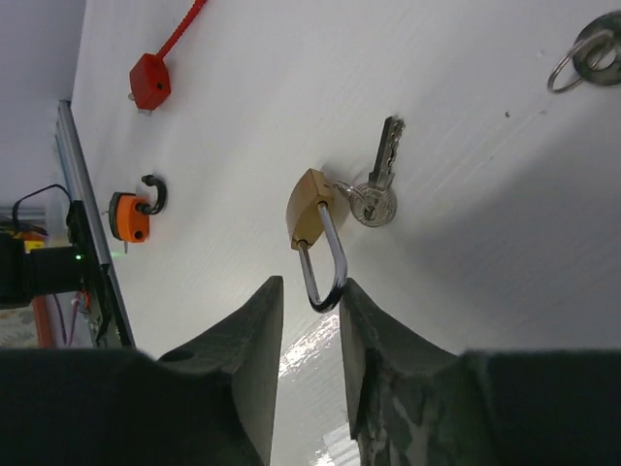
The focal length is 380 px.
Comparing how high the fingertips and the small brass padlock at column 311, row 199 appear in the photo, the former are lower.
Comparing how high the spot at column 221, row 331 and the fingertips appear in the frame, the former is lower.
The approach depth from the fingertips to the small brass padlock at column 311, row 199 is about 3.3 cm.
